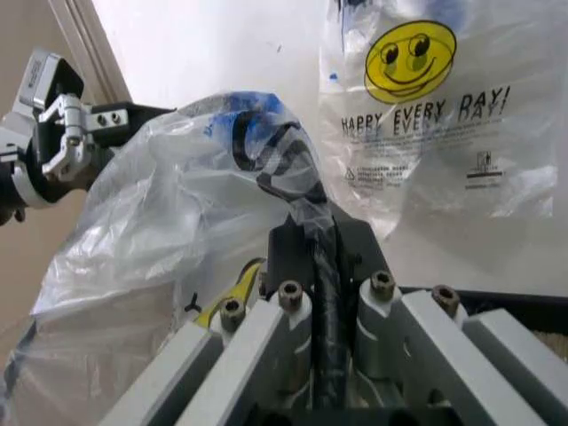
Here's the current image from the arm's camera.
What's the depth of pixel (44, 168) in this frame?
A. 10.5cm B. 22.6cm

B.

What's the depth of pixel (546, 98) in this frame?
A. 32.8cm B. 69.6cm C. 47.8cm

A.

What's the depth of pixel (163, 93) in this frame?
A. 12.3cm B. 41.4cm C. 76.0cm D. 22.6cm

C.

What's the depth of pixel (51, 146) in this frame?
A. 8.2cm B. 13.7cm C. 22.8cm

C.

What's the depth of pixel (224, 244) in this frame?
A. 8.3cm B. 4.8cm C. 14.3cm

C.

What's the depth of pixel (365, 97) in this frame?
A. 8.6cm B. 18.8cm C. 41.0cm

C.

